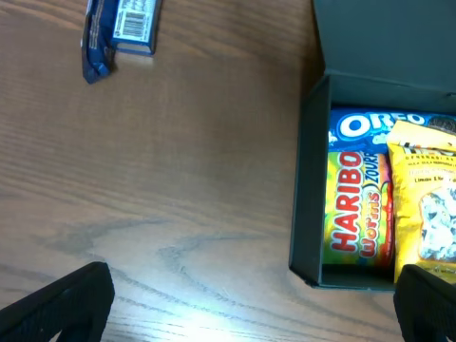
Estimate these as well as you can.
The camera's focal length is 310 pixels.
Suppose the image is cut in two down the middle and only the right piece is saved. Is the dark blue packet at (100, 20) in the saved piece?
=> No
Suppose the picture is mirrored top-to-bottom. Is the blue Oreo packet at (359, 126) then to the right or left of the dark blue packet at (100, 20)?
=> Right
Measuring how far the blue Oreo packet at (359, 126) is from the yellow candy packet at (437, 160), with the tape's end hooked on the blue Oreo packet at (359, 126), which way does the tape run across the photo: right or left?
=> Right
